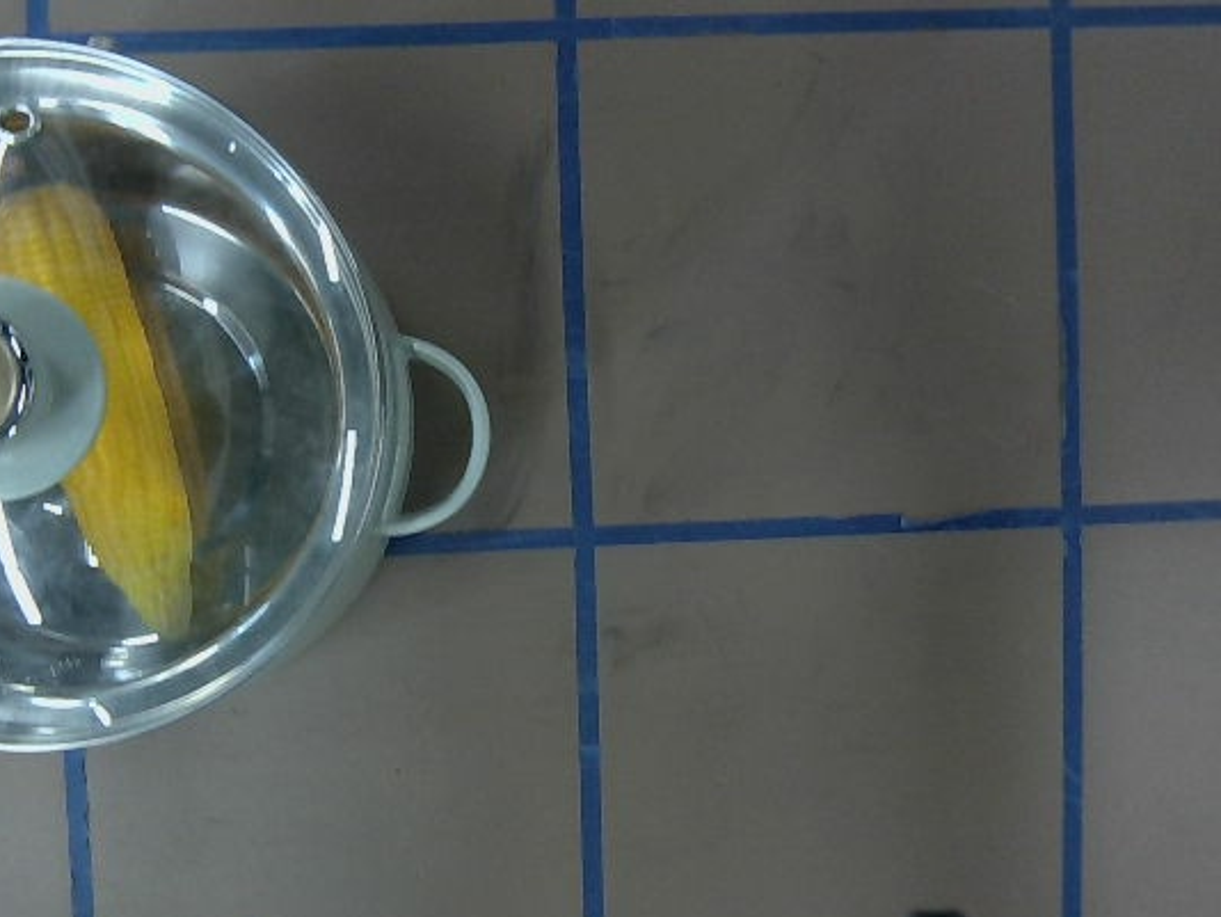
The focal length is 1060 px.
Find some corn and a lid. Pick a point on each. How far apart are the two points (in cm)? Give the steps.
Corn: pixel (49, 238), depth ≈ 39.3 cm
Lid: pixel (74, 399), depth ≈ 32.3 cm
Gap across the image ≈ 7.9 cm
Depth gap = 39.3 − 32.3 = 7.0 cm
Distance = √(gap across the image² + depth gap²) = √(7.9² + 7.0²) = 10.6 cm
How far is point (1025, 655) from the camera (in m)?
0.510
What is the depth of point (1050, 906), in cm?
51.7
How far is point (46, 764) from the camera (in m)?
0.496
